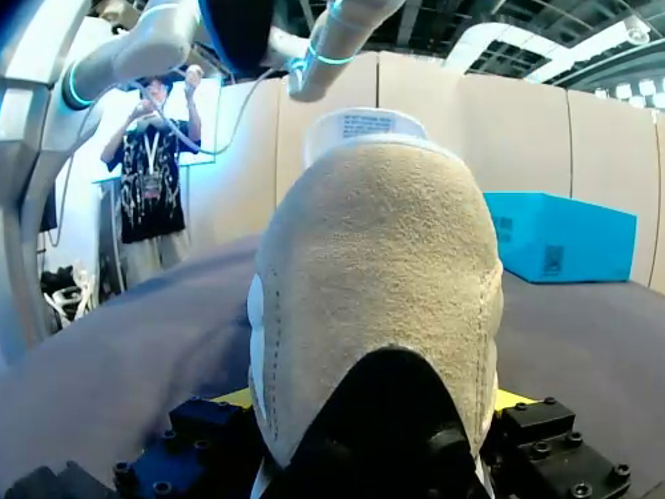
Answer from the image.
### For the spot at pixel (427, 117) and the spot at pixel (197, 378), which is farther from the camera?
spot at pixel (427, 117)

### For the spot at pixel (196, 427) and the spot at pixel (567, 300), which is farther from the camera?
spot at pixel (567, 300)

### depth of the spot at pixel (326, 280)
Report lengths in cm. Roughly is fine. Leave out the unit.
7

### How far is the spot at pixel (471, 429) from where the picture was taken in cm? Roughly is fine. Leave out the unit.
6

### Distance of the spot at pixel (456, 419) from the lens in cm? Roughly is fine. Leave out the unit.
5

